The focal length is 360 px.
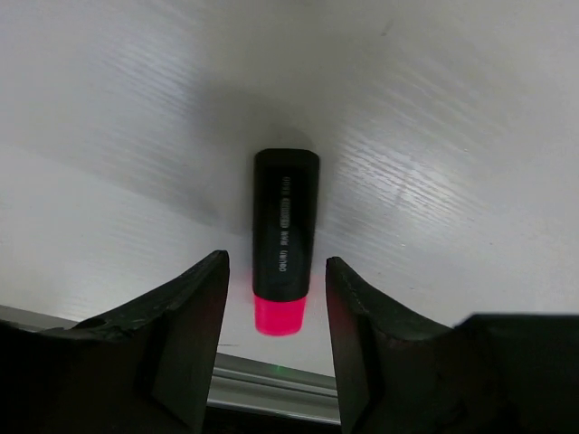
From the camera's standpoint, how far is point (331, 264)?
5.01 inches

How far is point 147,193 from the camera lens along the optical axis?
14.2 centimetres

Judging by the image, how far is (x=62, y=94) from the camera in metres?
0.115

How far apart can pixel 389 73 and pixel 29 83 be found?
115 mm

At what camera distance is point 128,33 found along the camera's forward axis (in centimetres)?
10.3

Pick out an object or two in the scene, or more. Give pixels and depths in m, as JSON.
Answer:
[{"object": "metal rail", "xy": [271, 384], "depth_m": 0.273}, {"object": "marker", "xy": [283, 231], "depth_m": 0.141}]

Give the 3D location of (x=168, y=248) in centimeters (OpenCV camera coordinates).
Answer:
(-5.6, 1.3, 16.4)

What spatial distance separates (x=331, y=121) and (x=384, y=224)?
0.187 feet

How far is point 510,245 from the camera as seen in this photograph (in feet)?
0.557

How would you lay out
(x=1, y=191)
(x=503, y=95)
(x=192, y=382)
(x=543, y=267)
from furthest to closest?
(x=543, y=267), (x=1, y=191), (x=503, y=95), (x=192, y=382)

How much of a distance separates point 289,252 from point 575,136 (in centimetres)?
11.6

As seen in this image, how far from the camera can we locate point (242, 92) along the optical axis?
11.6 centimetres

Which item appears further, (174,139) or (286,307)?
(286,307)

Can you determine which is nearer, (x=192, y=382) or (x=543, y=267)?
(x=192, y=382)

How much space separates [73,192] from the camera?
0.141m

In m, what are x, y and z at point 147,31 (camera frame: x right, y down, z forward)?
(-0.041, -0.055, 0.103)

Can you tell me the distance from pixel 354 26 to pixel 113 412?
11.2 cm

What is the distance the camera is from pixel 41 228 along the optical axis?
0.154 m
